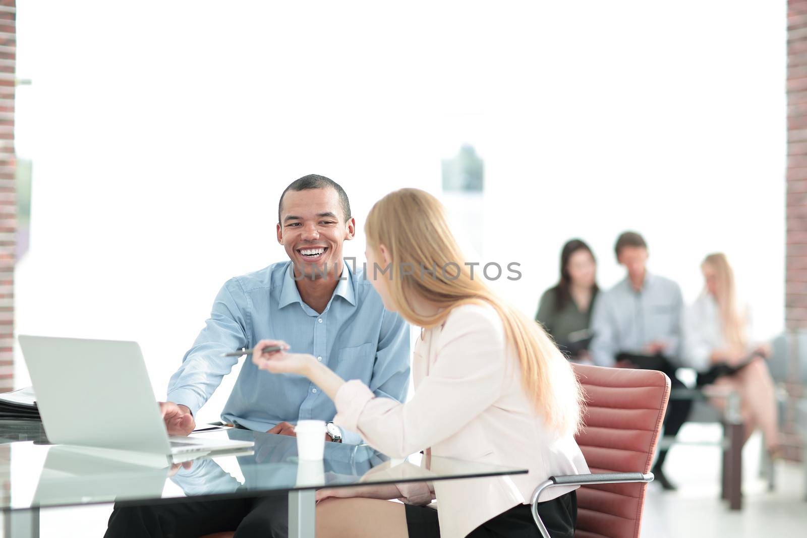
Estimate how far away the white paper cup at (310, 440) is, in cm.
329.4
